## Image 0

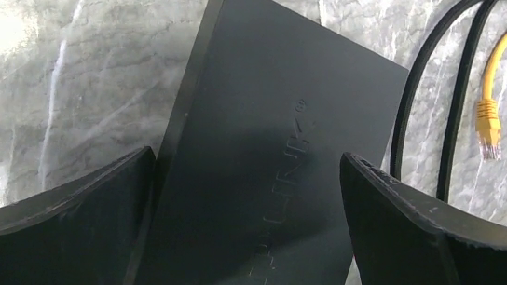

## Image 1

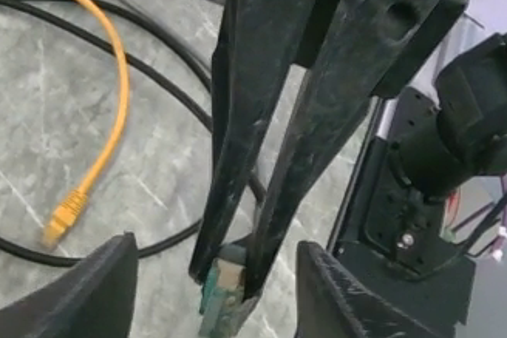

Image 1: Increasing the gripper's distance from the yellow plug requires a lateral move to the right.
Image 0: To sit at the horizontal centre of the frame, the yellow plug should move left.
